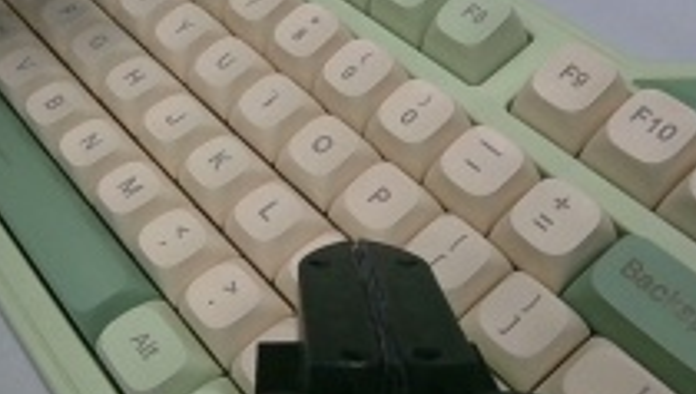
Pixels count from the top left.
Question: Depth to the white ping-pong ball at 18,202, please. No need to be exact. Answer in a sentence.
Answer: This image doesn't seem to have a white ping-pong ball in it.

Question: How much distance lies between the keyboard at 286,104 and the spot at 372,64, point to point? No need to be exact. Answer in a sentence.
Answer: That's roughly 2 cm.

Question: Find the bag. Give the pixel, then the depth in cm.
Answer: I don't see any bag in this image.

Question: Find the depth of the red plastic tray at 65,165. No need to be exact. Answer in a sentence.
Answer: This image doesn't seem to have a red plastic tray in it.

